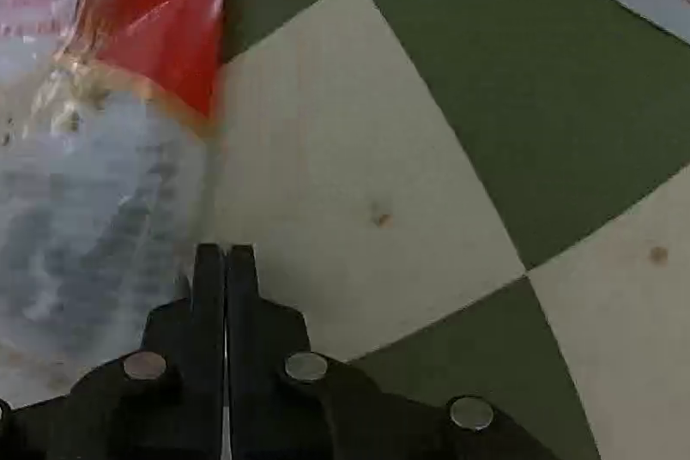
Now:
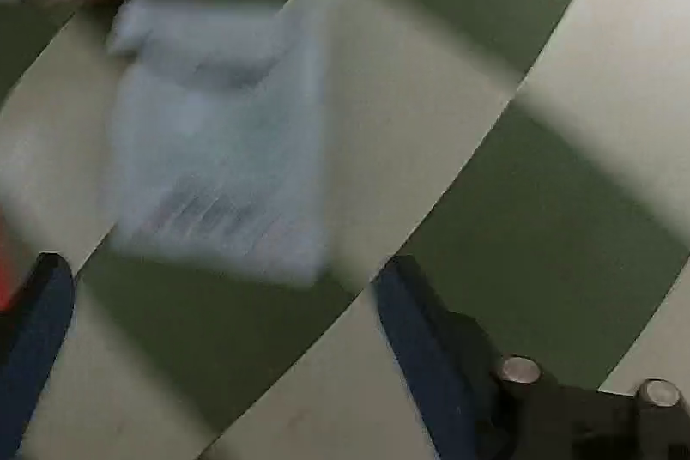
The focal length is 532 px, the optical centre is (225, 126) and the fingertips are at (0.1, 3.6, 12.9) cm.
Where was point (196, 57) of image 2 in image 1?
out of view
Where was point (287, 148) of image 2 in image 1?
out of view
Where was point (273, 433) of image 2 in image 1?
[624, 268]
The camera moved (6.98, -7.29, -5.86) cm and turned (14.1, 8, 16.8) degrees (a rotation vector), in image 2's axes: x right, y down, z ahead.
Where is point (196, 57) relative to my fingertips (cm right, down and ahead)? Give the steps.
In image 1: out of view, so can't triangulate
Depth by eye ≈ 18.8 cm
Right of the camera = (x - centre x) * depth / focal length = (196 - 225) * 18.8 / 532 = -1.0 cm
Down from the camera = (y - centre y) * depth / focal length = (57 - 126) * 18.8 / 532 = -2.4 cm
Offset = (right, down, depth) - fingertips = (-1.0, -2.4, 18.8) - (0.1, 3.6, 12.9) = (-1.1, -6.0, 5.9) cm
Would closing now pinch that exact spot? no
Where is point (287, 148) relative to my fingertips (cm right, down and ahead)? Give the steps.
In image 1: out of view, so can't triangulate
Depth by eye ≈ 16.9 cm
Right of the camera = (x - centre x) * depth / focal length = (287 - 225) * 16.9 / 532 = 2.0 cm
Down from the camera = (y - centre y) * depth / focal length = (148 - 126) * 16.9 / 532 = 0.7 cm
Offset = (right, down, depth) - fingertips = (2.0, 0.7, 16.9) - (0.1, 3.6, 12.9) = (1.9, -2.9, 4.0) cm
Would closing now pinch that exact spot? no
